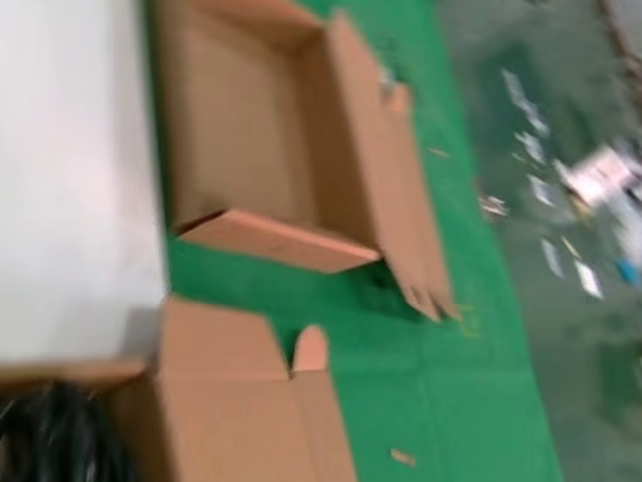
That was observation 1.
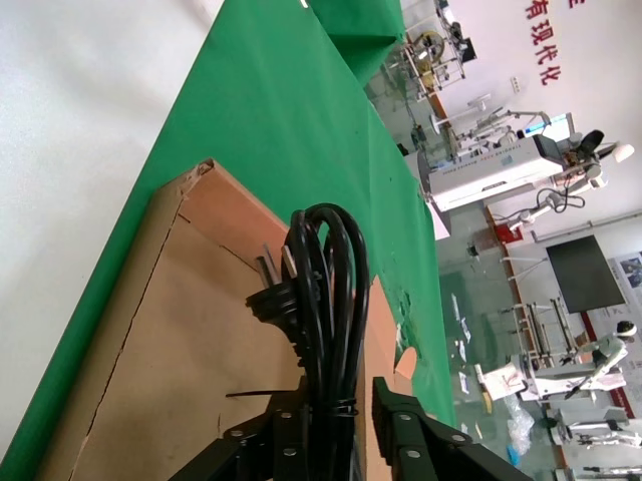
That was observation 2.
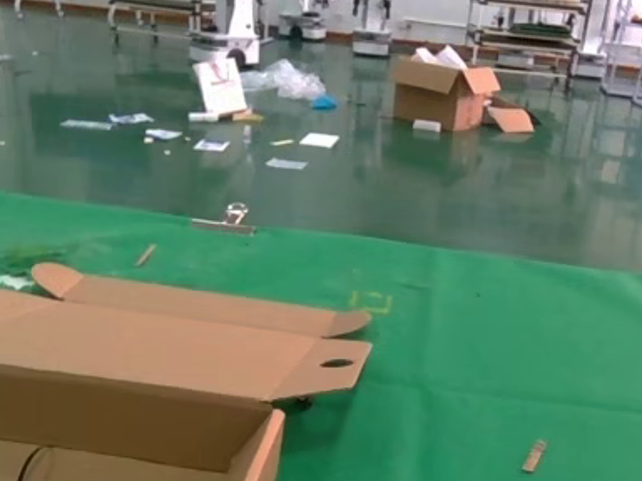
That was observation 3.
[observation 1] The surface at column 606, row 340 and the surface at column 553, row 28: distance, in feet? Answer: About 9.4 feet
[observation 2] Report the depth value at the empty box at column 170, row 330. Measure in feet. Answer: About 0.7 feet
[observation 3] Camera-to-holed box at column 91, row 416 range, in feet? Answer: About 1.4 feet
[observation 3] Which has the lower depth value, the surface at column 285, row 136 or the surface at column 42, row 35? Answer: The surface at column 285, row 136
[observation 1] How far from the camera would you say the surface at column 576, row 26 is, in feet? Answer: About 18.8 feet
